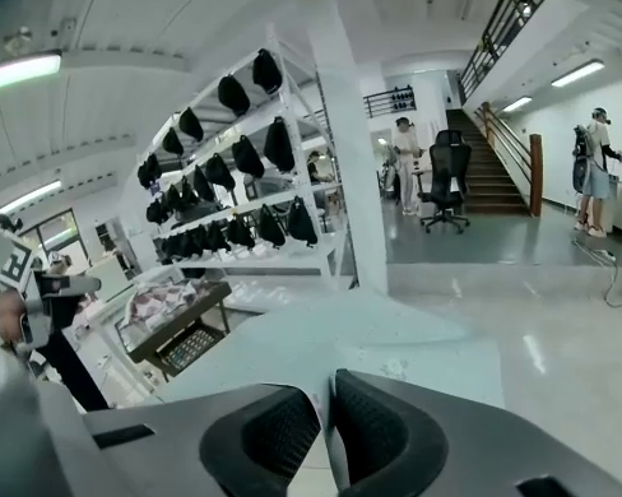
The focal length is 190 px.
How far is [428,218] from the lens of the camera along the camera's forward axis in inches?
91.31

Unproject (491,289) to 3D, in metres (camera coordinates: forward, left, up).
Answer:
(1.178, -1.490, -0.299)

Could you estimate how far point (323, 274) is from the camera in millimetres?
1152

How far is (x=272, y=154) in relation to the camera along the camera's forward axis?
0.933m

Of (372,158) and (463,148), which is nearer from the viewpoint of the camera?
(372,158)

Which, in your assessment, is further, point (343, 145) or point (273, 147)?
point (343, 145)

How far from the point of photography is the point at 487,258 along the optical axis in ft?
4.053

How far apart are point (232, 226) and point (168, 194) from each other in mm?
834

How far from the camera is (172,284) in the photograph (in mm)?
1110

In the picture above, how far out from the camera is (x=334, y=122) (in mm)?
1222

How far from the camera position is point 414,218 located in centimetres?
279.2

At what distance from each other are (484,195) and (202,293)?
13.112 ft

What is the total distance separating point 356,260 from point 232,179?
3.478ft

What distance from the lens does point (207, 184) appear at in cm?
129.3

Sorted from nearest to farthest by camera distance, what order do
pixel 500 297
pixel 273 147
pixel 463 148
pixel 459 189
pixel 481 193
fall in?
pixel 273 147 < pixel 500 297 < pixel 463 148 < pixel 459 189 < pixel 481 193

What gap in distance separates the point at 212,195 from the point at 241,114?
1.936 ft

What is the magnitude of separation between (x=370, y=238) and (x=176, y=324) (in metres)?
1.323

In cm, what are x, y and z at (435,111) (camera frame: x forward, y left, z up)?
(229.2, -176.5, 213.4)

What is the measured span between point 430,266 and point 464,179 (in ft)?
4.098

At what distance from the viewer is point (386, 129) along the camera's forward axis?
5.048 metres

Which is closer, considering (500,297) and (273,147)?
(273,147)

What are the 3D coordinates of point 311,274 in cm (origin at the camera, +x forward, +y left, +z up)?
(213.5, -0.4, -28.9)

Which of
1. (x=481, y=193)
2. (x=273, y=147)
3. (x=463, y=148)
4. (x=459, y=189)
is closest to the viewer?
(x=273, y=147)
